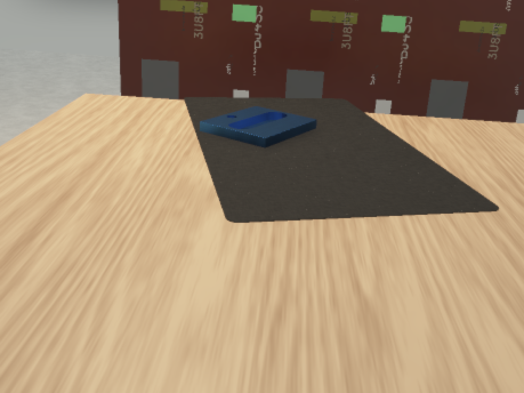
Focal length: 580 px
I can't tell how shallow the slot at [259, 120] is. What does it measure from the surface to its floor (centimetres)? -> 1.7
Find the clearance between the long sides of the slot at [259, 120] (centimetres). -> 4.6
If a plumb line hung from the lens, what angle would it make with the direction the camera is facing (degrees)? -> 68
